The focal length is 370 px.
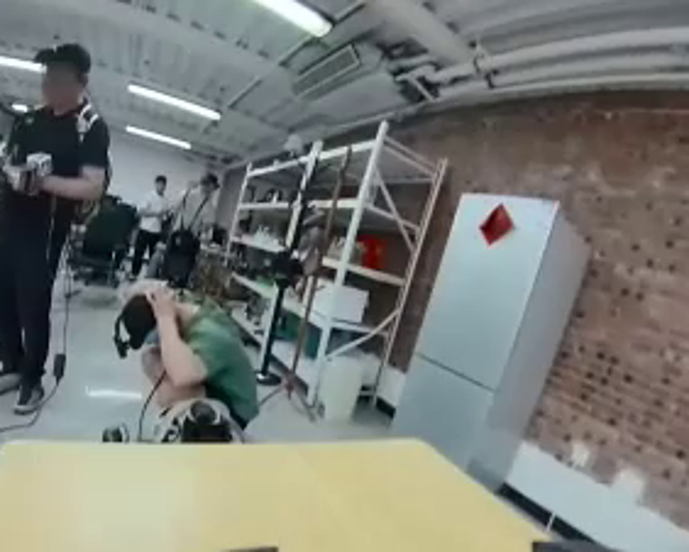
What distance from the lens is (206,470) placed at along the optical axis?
388mm

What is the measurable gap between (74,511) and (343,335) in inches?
99.67

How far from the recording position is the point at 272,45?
137.95 inches

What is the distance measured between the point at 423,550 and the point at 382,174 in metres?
2.986

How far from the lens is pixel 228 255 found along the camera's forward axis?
16.061ft

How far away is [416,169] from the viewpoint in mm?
2720

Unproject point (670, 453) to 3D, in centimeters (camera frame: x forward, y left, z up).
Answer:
(113.1, -146.3, -73.3)

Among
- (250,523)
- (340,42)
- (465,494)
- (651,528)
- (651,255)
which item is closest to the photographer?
(250,523)

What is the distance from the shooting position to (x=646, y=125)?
1.628 meters

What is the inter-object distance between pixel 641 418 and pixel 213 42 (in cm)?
460.8

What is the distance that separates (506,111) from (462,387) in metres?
2.036

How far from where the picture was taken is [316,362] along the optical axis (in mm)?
2443

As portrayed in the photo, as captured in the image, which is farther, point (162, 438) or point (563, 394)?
point (563, 394)

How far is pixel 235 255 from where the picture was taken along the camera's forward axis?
4.830 metres

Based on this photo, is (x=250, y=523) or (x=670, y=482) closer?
(x=250, y=523)

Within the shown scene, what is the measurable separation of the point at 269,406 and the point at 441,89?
8.585 ft

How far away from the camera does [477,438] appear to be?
4.633 feet

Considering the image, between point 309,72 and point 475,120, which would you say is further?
point 309,72

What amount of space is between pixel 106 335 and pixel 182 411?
7.436 feet

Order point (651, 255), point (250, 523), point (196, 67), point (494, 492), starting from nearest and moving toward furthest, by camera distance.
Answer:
point (250, 523)
point (651, 255)
point (494, 492)
point (196, 67)

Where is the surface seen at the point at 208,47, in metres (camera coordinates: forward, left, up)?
(3.654, 1.413, 2.372)

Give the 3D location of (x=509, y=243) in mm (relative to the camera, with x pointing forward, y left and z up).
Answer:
(1520, -705, 164)

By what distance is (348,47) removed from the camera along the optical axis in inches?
112.26
